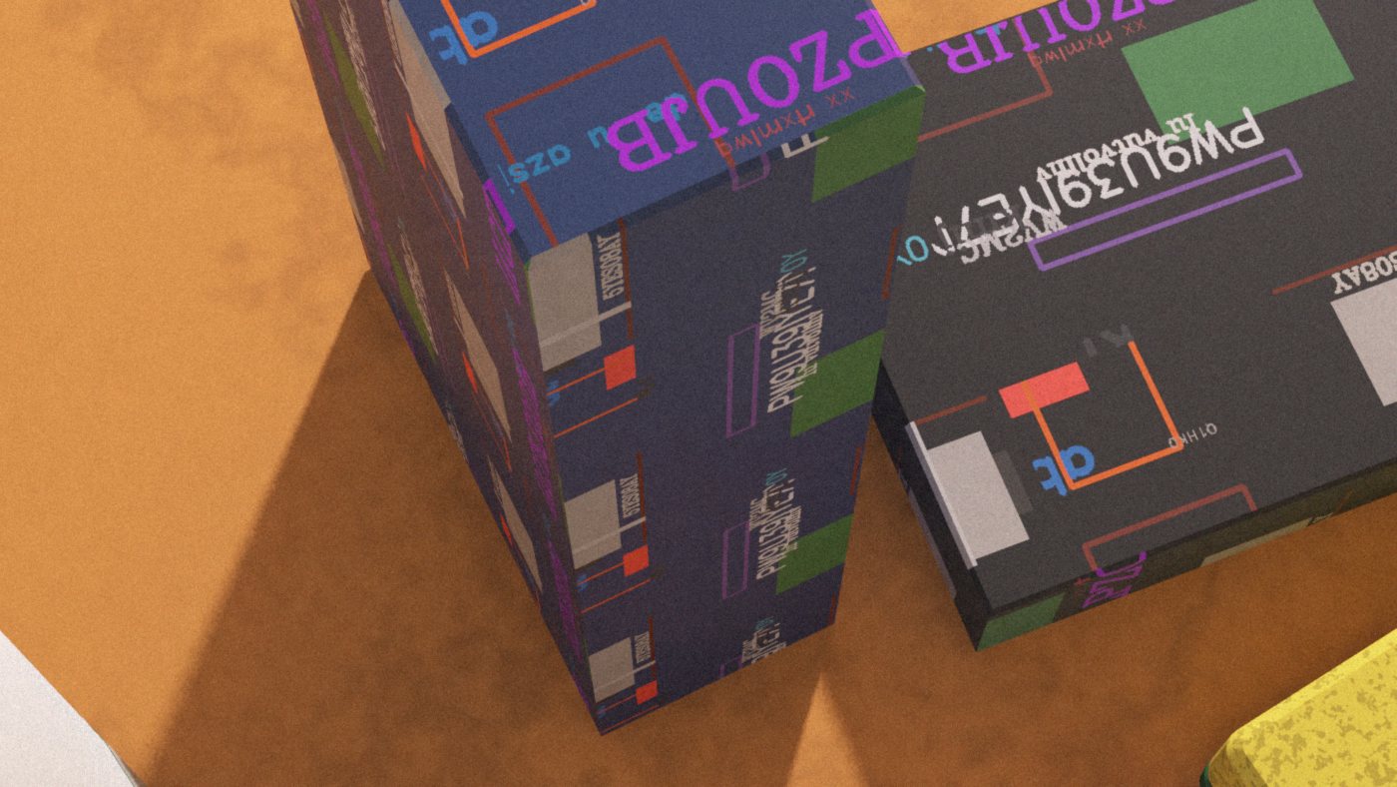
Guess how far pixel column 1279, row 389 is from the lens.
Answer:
~386 mm.
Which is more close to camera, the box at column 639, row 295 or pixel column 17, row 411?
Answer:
The box at column 639, row 295.
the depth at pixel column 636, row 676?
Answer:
~365 mm.
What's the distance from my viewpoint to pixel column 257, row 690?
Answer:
~390 mm.
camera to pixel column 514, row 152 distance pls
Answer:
~228 mm.
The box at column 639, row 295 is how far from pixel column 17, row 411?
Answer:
~195 mm.
